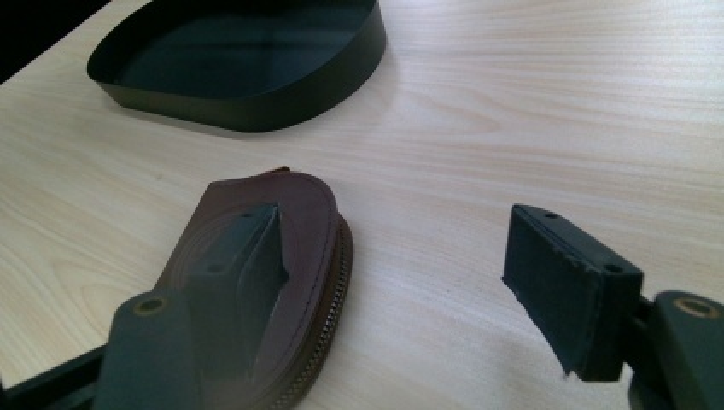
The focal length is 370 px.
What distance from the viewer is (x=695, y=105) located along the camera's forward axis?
0.169m

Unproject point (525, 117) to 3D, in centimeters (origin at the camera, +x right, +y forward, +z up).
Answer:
(8.6, 19.4, 4.6)

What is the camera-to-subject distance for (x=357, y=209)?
0.627 feet

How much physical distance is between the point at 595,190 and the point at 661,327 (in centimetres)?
11.6

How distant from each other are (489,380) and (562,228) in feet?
0.246

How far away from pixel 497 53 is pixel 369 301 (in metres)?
0.171

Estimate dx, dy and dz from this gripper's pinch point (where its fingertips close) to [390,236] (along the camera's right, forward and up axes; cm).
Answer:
(0.5, 6.4, -0.9)

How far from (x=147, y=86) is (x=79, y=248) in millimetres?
175

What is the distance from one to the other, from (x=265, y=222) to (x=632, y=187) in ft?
0.504

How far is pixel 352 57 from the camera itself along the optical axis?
0.232 metres

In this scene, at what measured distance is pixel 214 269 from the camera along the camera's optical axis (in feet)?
0.230

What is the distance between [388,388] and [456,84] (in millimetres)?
171

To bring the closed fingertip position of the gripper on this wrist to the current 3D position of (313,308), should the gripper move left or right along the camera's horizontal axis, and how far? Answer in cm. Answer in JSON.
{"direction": "left", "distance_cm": 2.7}

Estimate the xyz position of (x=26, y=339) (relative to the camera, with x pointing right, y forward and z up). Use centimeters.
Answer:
(-18.5, 20.4, -7.4)

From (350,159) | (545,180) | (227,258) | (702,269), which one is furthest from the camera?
(350,159)

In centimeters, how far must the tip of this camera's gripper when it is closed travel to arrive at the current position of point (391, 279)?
5.8

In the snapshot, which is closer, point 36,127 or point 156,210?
point 156,210

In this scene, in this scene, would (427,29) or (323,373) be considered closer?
(323,373)

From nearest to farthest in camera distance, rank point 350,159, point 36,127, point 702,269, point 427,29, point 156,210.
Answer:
1. point 702,269
2. point 350,159
3. point 156,210
4. point 427,29
5. point 36,127

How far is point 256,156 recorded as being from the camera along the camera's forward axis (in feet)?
0.782

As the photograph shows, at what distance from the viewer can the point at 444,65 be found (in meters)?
0.236

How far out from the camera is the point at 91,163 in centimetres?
29.4

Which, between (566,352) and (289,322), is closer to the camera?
(566,352)

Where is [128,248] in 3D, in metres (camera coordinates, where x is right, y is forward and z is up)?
(-0.140, 0.223, -0.027)

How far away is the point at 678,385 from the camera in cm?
5.2

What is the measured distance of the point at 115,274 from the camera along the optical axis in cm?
21.4

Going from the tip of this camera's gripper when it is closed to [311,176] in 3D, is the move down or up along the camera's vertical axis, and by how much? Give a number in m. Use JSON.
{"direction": "up", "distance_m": 0.020}
